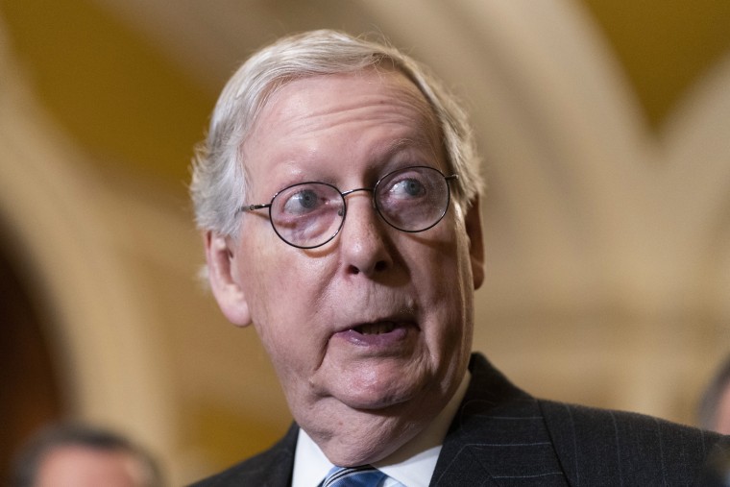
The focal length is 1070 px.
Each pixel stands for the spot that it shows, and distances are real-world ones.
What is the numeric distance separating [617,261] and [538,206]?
2.31 ft

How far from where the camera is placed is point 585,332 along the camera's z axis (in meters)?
8.10

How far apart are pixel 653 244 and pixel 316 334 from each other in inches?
240

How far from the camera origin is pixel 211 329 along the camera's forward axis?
8062 millimetres

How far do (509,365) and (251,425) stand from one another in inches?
82.2

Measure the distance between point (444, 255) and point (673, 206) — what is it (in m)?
6.00

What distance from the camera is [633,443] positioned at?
6.76ft

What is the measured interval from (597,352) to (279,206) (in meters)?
6.33

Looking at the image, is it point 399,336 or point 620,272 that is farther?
point 620,272

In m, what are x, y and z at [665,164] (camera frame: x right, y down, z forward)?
(2.13, -0.56, 7.60)

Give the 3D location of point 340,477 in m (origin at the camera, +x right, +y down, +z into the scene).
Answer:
(-0.05, 0.47, 2.16)

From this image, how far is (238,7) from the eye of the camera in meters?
6.76

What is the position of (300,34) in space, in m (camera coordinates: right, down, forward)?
(-0.15, -0.48, 2.47)

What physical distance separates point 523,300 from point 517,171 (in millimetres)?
1100

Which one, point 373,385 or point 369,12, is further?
point 369,12

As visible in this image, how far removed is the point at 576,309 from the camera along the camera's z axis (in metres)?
8.09

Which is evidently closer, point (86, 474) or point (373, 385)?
point (373, 385)

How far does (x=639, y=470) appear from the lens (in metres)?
2.01

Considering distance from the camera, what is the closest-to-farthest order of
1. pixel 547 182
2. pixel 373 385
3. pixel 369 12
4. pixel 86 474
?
1. pixel 373 385
2. pixel 86 474
3. pixel 369 12
4. pixel 547 182

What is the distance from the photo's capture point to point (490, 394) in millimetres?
2279

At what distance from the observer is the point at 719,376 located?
143 inches

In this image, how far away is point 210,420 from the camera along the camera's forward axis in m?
7.98

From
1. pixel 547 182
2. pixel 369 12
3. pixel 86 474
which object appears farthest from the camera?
pixel 547 182
